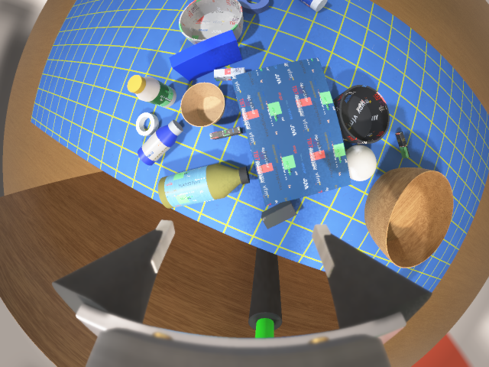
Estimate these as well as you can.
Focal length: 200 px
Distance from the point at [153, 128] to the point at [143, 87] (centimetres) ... 11.4
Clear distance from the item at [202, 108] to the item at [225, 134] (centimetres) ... 1.3
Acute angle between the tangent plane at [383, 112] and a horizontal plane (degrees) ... 89
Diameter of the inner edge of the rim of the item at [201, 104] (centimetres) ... 7.6
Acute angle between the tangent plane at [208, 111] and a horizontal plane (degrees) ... 0
